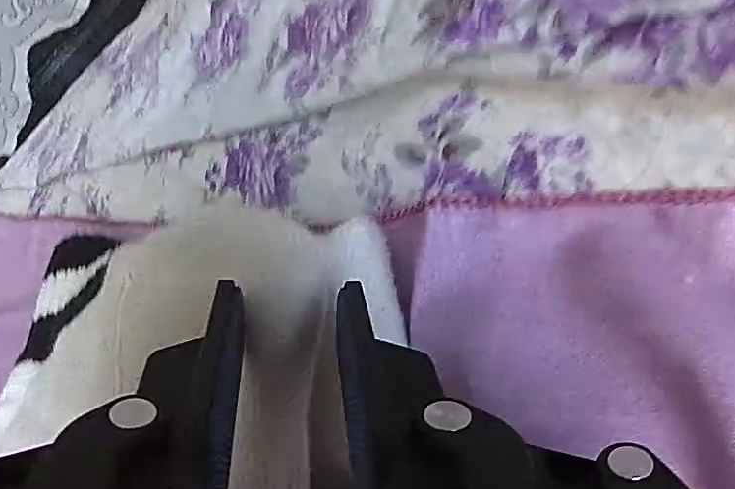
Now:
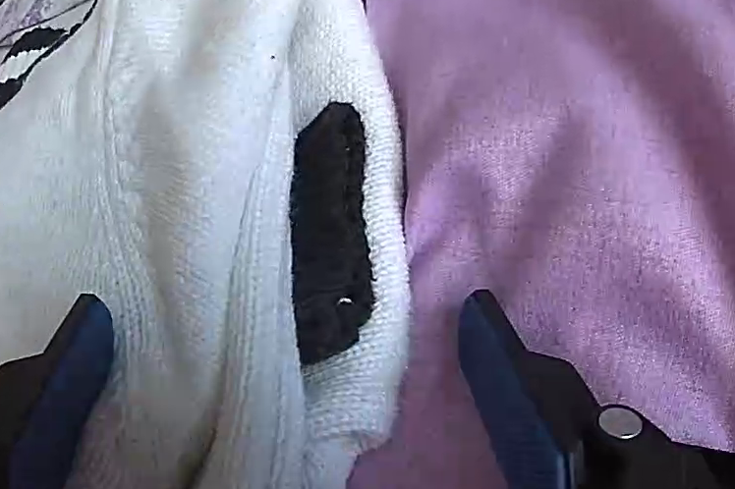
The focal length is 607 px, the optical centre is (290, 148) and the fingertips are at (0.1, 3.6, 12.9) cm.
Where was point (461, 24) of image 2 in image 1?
[527, 394]
